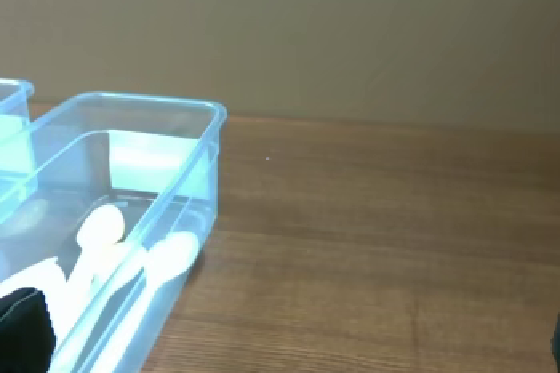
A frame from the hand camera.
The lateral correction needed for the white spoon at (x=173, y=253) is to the left.
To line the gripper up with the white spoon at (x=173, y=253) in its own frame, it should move 9.7 cm to the left and 17.3 cm down.
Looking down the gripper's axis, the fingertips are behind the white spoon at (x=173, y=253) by 23.7 cm.
